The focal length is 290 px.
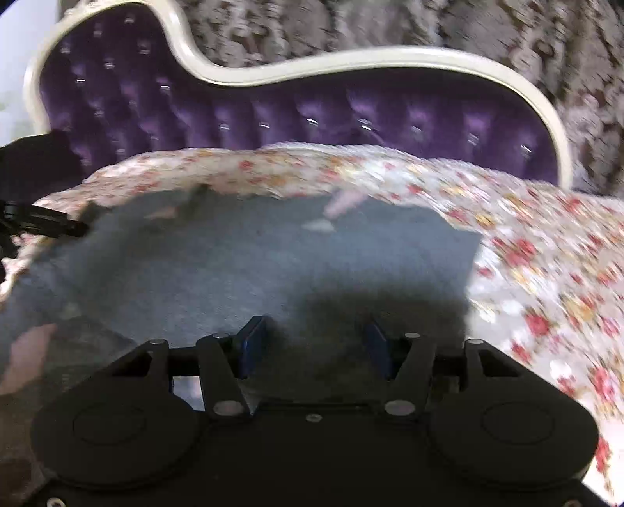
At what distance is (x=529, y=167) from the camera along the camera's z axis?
0.38 meters

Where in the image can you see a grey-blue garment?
[272,257]

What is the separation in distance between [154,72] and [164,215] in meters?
0.47

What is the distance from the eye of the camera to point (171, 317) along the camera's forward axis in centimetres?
16.7

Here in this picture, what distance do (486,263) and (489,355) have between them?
156 mm

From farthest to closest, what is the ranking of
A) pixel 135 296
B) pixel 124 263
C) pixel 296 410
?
pixel 124 263
pixel 135 296
pixel 296 410

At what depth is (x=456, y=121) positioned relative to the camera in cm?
39.0

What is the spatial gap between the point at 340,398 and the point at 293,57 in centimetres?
56.6

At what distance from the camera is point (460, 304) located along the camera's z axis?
0.552ft

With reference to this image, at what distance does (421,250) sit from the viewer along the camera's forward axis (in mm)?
207

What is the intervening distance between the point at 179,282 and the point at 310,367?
0.12 meters

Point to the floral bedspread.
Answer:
[546, 273]

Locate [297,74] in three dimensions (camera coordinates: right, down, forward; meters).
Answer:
(-0.031, -0.327, 0.457)

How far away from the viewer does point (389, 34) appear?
0.38 metres

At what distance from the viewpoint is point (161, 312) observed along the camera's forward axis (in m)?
0.17

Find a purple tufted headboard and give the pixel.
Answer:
[312, 116]

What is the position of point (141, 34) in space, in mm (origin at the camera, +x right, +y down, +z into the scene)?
(-406, -514, 439)

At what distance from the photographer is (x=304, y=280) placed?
0.19 meters

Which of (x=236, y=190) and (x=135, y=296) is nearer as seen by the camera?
(x=135, y=296)

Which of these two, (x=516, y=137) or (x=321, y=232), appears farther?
(x=516, y=137)
